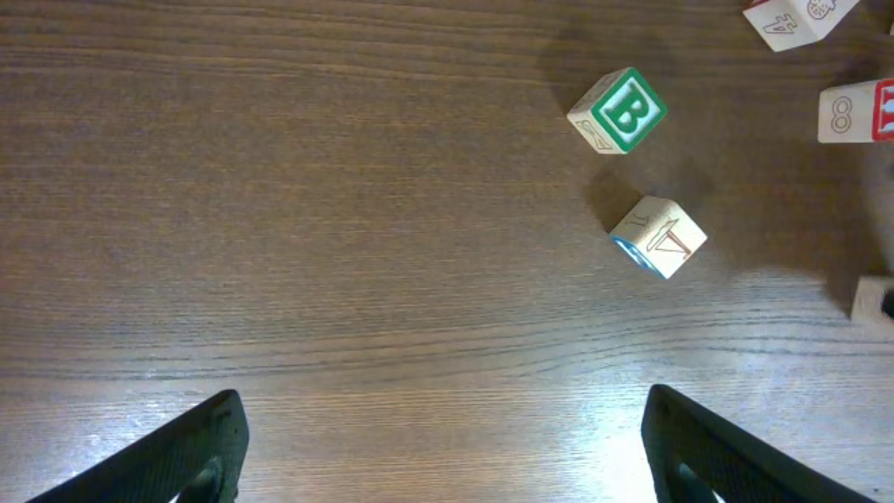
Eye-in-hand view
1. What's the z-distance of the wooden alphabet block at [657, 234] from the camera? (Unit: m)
0.234
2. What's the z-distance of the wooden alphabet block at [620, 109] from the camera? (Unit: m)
0.218
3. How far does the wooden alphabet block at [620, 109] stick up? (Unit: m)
0.032
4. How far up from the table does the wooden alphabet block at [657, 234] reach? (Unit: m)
0.032
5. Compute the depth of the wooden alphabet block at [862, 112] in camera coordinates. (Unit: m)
0.239
